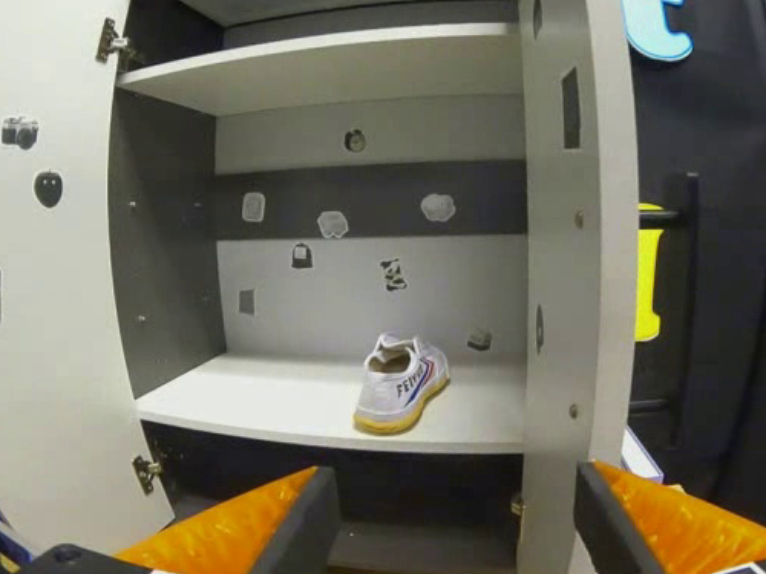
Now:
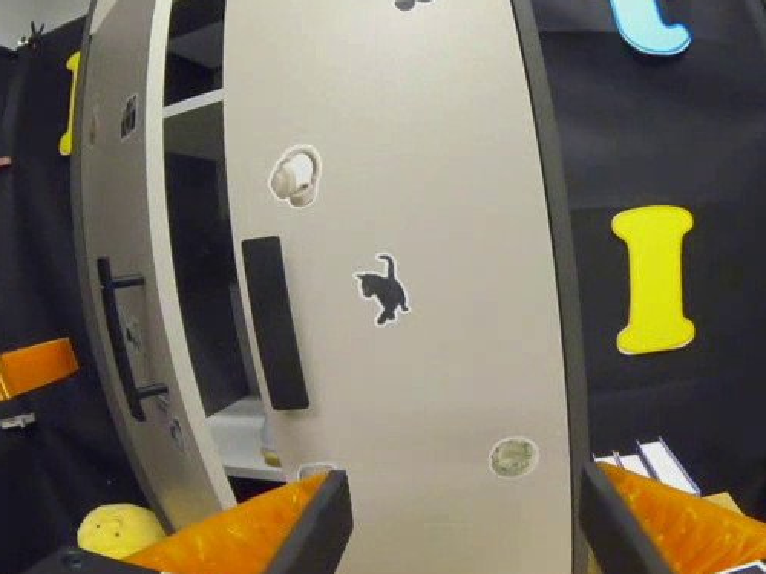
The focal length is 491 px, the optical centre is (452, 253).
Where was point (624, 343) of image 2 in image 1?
hidden
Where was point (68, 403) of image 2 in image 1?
hidden
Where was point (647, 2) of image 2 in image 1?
[655, 8]
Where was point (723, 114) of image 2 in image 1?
[713, 123]
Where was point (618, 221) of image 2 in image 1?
hidden
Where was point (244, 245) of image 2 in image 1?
moved
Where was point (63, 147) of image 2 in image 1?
hidden
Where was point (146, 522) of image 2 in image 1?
hidden
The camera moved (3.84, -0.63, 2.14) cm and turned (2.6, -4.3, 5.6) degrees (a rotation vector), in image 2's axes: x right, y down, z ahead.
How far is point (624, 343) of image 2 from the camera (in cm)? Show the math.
Match in image 1: hidden, so can't triangulate
Estimated depth ≈ 92.4 cm
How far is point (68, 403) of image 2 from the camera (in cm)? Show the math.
Match in image 1: hidden, so can't triangulate
Estimated depth ≈ 87.1 cm
